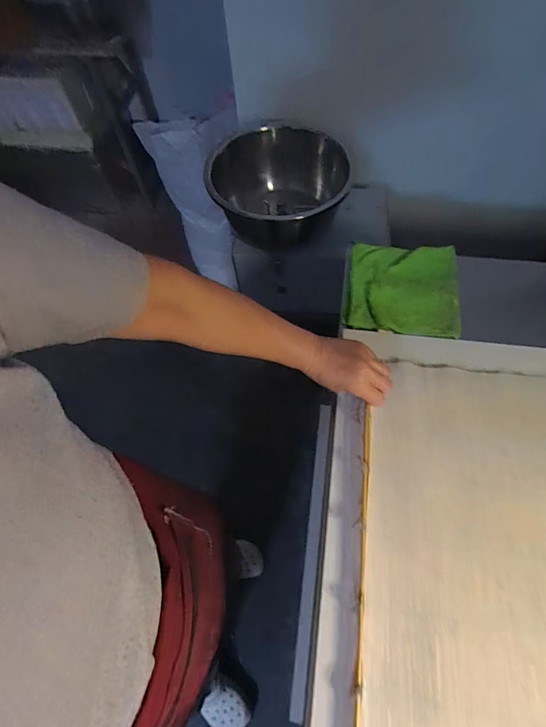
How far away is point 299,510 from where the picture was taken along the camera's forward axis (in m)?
1.300

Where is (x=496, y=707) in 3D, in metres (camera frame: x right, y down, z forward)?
(0.244, 0.375, 0.400)

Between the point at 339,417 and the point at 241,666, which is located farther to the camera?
the point at 241,666

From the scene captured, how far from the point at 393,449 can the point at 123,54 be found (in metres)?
2.191

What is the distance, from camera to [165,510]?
1.283 feet

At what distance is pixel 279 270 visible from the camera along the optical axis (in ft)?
3.785

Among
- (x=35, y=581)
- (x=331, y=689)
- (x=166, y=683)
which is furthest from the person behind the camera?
(x=331, y=689)

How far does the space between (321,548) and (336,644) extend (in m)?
0.106

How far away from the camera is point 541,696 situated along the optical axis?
15.83 inches

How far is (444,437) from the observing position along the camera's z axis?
0.545m

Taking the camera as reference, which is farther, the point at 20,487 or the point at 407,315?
the point at 407,315

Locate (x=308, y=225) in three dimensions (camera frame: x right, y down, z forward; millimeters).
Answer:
(92, -349, 958)

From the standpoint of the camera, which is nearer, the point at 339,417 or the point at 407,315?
the point at 339,417

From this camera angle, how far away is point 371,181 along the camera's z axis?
4.489 feet

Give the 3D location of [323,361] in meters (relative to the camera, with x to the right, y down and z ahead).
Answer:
(0.068, -0.002, 0.503)

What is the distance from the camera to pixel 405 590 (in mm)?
457

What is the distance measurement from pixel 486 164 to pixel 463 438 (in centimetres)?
116.0

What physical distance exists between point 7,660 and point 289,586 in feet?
4.045

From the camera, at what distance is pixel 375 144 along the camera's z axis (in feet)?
4.048

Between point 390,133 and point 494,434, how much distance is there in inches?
40.82

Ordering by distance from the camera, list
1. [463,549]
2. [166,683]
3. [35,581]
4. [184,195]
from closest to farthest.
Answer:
[35,581] < [166,683] < [463,549] < [184,195]

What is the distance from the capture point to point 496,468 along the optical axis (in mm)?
526

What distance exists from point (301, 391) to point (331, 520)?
0.818 metres
